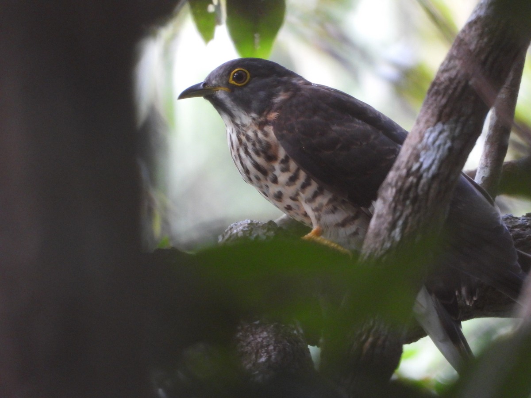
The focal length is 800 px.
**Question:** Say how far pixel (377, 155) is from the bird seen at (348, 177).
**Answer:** 0.7 inches

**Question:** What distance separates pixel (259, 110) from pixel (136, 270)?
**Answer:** 8.5 inches

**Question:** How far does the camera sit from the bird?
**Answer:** 14.7 inches

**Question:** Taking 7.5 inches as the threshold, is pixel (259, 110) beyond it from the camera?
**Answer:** yes

